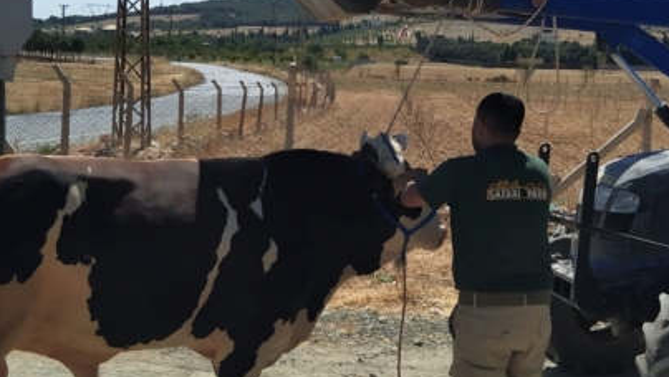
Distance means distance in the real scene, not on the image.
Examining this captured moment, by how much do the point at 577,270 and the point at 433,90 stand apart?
3825cm

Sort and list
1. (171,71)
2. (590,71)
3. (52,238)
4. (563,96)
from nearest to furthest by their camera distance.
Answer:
(52,238), (590,71), (563,96), (171,71)

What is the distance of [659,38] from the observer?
6.74 m

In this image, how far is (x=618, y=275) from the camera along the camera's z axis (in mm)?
6666

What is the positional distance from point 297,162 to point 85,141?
18399 mm

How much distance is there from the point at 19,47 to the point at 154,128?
1644 centimetres

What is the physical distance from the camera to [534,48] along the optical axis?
6.31m

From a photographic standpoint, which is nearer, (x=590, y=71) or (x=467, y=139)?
(x=467, y=139)

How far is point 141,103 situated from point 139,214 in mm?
15399

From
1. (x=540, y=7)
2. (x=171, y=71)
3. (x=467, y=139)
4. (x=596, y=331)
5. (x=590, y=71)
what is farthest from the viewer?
(x=171, y=71)

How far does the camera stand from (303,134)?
815 inches

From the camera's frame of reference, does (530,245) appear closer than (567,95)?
Yes

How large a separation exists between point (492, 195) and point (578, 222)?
6.26 ft

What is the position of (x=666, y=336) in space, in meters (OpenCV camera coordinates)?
(1.94, 0.87, 5.68)

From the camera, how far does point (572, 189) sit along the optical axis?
47.9 feet

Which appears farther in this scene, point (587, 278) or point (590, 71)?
point (590, 71)

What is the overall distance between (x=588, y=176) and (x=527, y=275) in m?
1.64

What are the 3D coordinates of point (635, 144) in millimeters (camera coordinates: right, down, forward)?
(6307, -922, 20308)

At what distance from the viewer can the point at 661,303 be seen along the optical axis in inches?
233

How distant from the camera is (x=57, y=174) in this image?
4.90 m

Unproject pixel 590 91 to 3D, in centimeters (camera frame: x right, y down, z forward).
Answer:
(823, -312, 3112)

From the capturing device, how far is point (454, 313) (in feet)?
16.6

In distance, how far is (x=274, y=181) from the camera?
5.47 m
